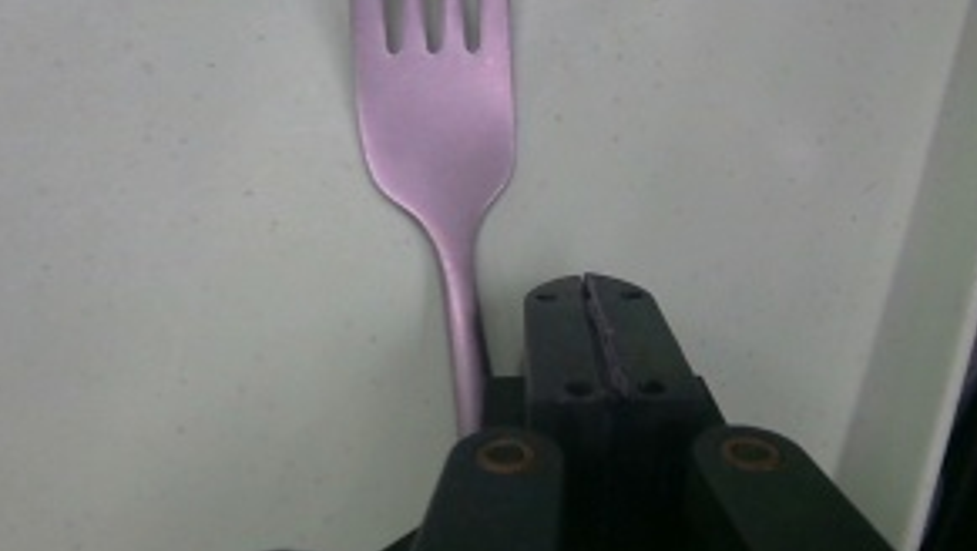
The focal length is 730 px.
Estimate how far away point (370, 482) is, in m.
0.105
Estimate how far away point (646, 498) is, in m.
0.077
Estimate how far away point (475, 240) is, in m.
0.111
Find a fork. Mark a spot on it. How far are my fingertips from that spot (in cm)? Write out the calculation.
Where the fingertips would meet: pixel (585, 334), depth ≈ 11.4 cm
Fork: pixel (434, 119), depth ≈ 11.1 cm
Ahead = object depth − fingertip depth = 11.1 − 11.4 = -0.3 cm
Right of the fingertips ≈ -2.3 cm
Down from the fingertips ≈ -3.3 cm
Total distance = √(ahead² + right² + down²) = √((-0.3)² + (-2.3)² + (-3.3)²) = 4.0 cm
